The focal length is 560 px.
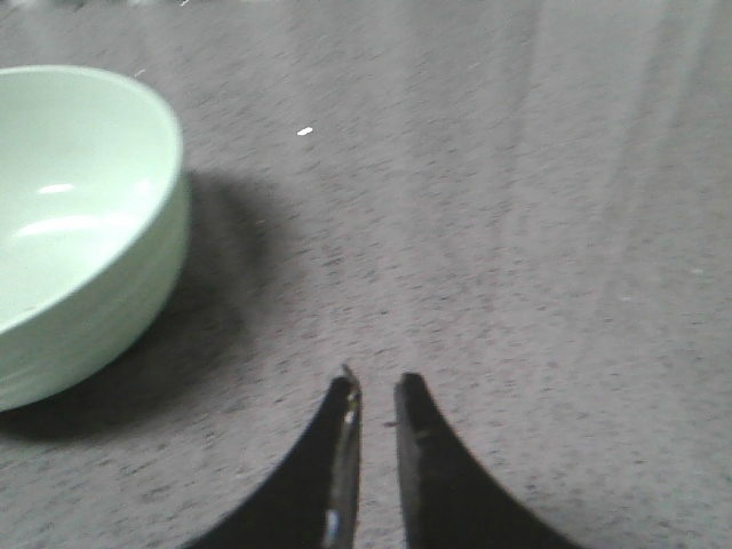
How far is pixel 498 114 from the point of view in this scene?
429 mm

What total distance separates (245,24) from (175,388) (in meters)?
0.402

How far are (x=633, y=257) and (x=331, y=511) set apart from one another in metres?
0.283

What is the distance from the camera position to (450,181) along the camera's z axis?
0.379 m

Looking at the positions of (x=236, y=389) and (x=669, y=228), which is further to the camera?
(x=669, y=228)

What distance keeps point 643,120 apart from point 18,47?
55.5 cm

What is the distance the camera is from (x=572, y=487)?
238 mm

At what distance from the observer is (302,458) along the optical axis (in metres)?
0.089

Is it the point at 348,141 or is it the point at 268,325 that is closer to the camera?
the point at 268,325

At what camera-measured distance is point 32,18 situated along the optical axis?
0.575 metres

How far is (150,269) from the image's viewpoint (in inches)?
9.23

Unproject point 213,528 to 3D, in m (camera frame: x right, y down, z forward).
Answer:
(-0.019, 0.031, 0.067)

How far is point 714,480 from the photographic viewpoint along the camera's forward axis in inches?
9.34

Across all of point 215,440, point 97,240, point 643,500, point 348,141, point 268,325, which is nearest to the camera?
point 643,500

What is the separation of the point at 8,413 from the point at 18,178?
13.5cm

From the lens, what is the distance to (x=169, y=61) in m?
0.504

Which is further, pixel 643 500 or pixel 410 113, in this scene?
pixel 410 113

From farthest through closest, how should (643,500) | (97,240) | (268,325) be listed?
(97,240) > (268,325) > (643,500)

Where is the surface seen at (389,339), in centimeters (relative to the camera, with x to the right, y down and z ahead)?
(1.0, 4.0, 29.3)

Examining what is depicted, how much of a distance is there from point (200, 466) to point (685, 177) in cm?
34.0

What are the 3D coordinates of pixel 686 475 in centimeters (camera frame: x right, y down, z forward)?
(13.4, 9.0, 24.0)

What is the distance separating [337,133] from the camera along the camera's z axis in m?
0.421

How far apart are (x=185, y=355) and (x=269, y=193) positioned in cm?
13.1
